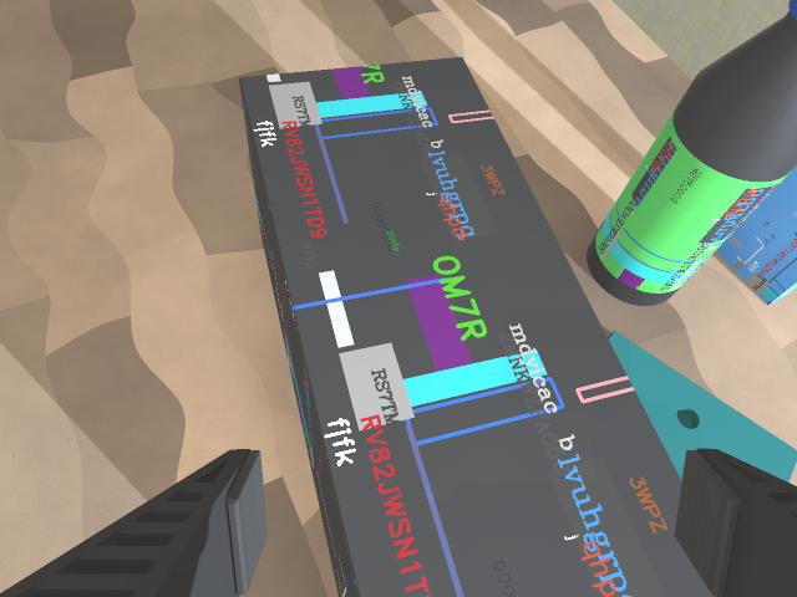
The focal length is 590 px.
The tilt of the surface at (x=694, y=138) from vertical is 0°.
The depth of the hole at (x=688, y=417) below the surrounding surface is 0.007 m.
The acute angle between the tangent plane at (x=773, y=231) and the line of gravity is 0°.
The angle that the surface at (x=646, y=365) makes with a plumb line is 90°.
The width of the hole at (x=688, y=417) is 0.012 m.
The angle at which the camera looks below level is 58°.
